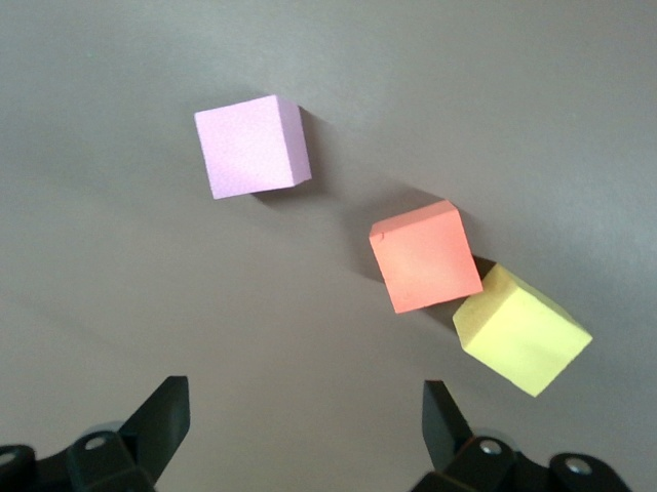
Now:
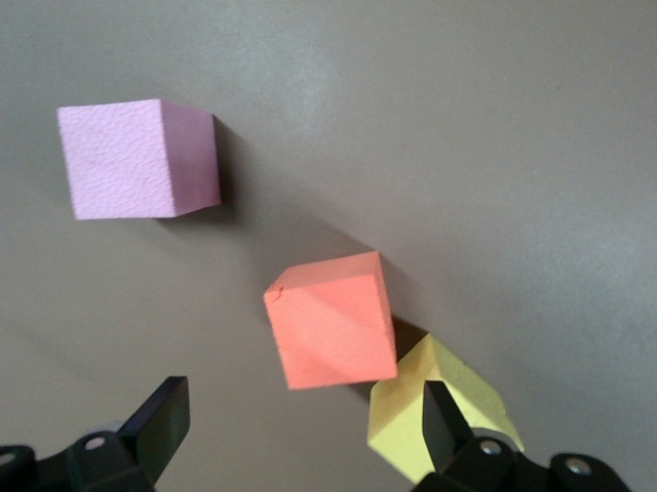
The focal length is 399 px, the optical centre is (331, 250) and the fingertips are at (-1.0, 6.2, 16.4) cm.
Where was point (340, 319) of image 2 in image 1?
[433, 250]
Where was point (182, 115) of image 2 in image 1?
[286, 106]
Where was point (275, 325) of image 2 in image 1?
[380, 262]
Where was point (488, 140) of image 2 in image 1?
[530, 95]
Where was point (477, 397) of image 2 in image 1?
[547, 304]
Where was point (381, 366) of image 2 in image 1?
[470, 284]
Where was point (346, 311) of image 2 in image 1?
[437, 243]
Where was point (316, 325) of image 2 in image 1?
[414, 257]
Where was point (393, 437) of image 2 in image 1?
[484, 342]
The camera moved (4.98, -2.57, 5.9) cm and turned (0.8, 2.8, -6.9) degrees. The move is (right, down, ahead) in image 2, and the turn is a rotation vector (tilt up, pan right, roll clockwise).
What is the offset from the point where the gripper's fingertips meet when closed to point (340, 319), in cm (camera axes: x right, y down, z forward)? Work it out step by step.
Same point in image 1: (433, 250)
Lens distortion: small
Corrected for the turn = (433, 250) rotated by (-0.8, -2.8, 6.9) degrees = (411, 266)
Disparity in x = 411 - 340 = 71 px
Pixels from centre = 411 - 331 = 80 px
Depth = (focal length * move right - pixels from centre * move ahead) / disparity = (399 * 4.98 - 80 * 5.9) / 71 = (1987.02 - 472) / 71 = 1515.02 / 71 = 21.3 cm
Right of the camera = (x - centre x) * depth / focal length = (340 - 331) * 21.3 / 399 = 0.5 cm
Down from the camera = (y - centre y) * depth / focal length = (319 - 250) * 21.3 / 399 = 3.7 cm
Offset = (right, down, depth) - fingertips = (0.5, 3.7, 21.3) - (-1.0, 6.2, 16.4) = (1.5, -2.5, 4.9) cm
If I closed now, would that point be between the fingertips? no
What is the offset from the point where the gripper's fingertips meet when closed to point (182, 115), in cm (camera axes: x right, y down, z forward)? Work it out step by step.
Same point in image 1: (286, 106)
Lens distortion: small
Corrected for the turn = (286, 106) rotated by (-0.8, -2.8, 6.9) degrees = (284, 106)
Disparity in x = 284 - 182 = 102 px
Pixels from centre = 284 - 331 = -47 px
Depth = (focal length * move right - pixels from centre * move ahead) / disparity = (399 * 4.98 - (-47) * 5.9) / 102 = (1987.02 - (-277.3)) / 102 = 2264.32 / 102 = 22.2 cm
Right of the camera = (x - centre x) * depth / focal length = (182 - 331) * 22.2 / 399 = -8.3 cm
Down from the camera = (y - centre y) * depth / focal length = (115 - 250) * 22.2 / 399 = -7.5 cm
Offset = (right, down, depth) - fingertips = (-8.3, -7.5, 22.2) - (-1.0, 6.2, 16.4) = (-7.3, -13.7, 5.8) cm
If I closed now, would that point be between the fingertips? no
